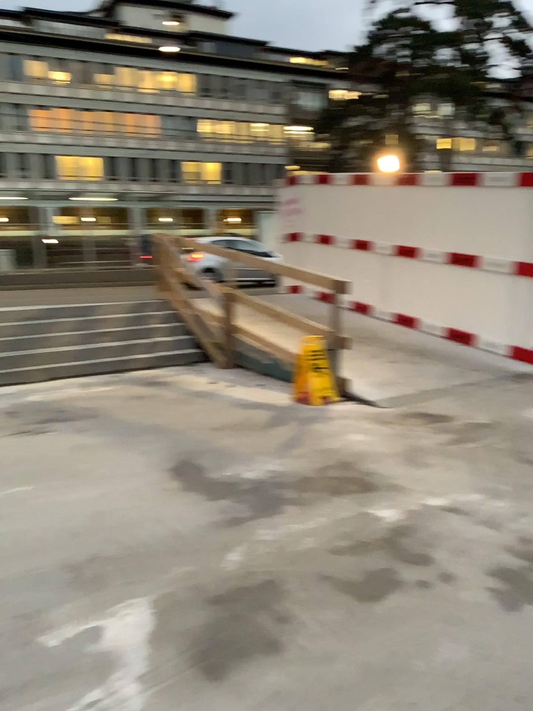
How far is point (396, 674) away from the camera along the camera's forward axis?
2012mm

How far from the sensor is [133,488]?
11.7 ft

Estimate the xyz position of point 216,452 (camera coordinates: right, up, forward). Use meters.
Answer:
(-0.34, -0.74, 4.13)

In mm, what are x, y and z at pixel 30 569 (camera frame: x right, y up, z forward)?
(-1080, -1019, 2711)

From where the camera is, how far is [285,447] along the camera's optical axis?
4.22 metres

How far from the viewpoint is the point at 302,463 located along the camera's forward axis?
12.8 ft

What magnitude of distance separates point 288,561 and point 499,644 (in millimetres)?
952

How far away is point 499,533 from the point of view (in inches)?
118

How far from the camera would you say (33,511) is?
3285 millimetres

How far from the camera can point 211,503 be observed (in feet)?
11.0

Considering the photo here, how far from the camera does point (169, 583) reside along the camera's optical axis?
2590 millimetres

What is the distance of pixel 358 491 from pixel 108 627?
1.66 metres

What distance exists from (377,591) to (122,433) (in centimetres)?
262

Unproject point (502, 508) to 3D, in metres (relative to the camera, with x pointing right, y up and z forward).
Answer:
(1.31, -0.89, 3.26)

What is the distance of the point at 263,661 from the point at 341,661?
275 millimetres

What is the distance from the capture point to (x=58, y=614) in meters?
2.39

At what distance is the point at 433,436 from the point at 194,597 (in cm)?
251
